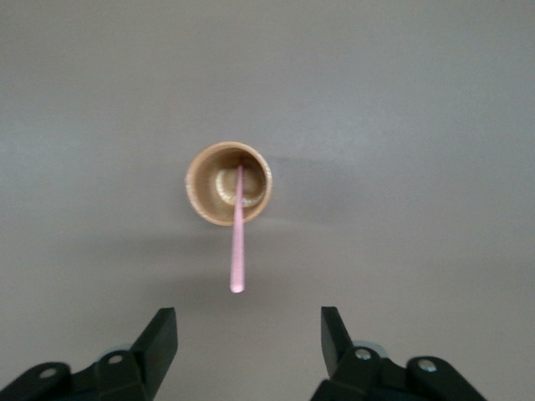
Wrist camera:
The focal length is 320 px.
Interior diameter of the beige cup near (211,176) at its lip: 7.3 centimetres
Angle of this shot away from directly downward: 4°
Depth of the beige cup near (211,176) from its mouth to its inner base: 11.9 centimetres
